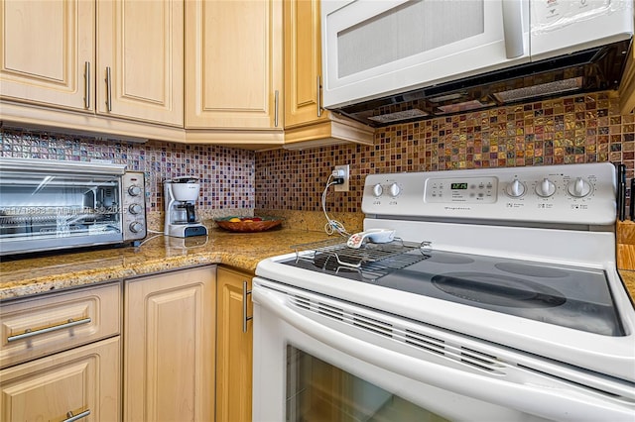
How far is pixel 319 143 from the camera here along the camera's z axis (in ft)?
4.67

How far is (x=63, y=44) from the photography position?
3.46ft

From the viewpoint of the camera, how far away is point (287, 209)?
1.74 m

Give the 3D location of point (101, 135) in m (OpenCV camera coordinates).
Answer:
(-0.84, -0.29, 1.26)

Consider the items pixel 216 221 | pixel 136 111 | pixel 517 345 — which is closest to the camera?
pixel 517 345

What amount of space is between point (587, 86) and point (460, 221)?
50 centimetres

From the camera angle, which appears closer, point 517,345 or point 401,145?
point 517,345

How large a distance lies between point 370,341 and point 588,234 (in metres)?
0.69

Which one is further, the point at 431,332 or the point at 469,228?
the point at 469,228

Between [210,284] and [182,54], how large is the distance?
0.94m

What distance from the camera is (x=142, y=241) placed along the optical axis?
1.21m

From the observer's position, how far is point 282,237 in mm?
1413

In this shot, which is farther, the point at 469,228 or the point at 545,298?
the point at 469,228

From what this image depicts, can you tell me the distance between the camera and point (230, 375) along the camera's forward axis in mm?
1033

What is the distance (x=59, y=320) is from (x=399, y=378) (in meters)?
0.80

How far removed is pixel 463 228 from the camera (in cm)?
107

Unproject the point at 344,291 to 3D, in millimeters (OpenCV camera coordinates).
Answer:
(55, 164, 660)

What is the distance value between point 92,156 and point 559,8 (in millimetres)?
1615

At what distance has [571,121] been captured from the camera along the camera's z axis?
0.97m

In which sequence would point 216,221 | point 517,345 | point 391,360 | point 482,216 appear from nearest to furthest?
point 517,345 < point 391,360 < point 482,216 < point 216,221

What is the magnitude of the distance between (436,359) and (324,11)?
113cm

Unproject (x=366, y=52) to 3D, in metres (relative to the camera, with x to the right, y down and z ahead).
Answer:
(0.16, -0.51, 1.04)

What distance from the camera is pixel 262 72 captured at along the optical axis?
4.43 ft
